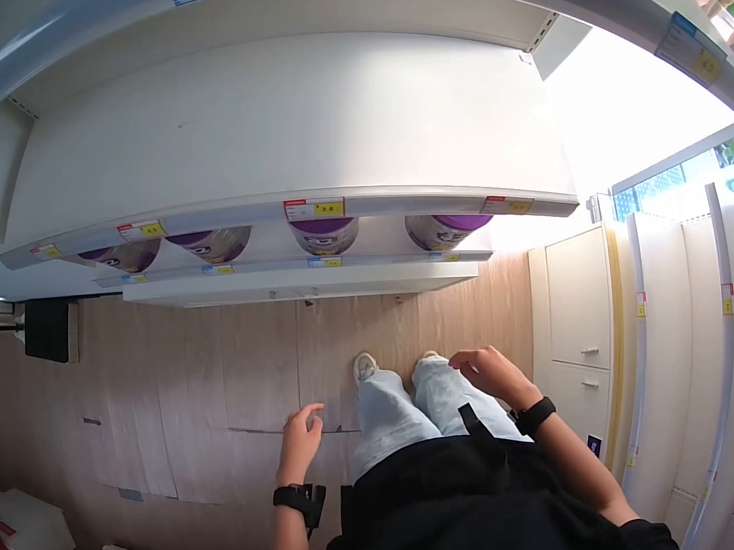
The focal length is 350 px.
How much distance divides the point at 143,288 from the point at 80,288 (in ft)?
0.583

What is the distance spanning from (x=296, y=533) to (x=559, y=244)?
1.237 m

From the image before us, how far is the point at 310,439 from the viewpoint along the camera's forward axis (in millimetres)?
468

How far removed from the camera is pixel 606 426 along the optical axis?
82.5cm

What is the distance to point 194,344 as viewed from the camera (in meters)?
1.242

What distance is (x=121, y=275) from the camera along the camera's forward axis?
64.4 centimetres

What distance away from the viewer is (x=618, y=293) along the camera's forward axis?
862 millimetres

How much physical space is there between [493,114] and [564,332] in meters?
0.988

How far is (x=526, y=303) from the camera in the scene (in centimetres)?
140.7

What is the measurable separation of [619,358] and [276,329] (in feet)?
3.931

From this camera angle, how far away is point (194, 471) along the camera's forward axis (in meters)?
1.144

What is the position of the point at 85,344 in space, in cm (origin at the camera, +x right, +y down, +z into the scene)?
(-131.8, 28.3, 120.2)

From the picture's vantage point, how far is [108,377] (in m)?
1.186

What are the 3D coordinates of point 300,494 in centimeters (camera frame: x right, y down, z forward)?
(-9.3, 29.5, 39.7)

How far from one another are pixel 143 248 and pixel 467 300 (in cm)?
116.9

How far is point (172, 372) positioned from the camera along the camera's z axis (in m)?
1.227

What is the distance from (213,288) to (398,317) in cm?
74.8

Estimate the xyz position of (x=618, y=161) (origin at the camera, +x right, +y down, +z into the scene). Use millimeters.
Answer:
(1428, -696, 1536)
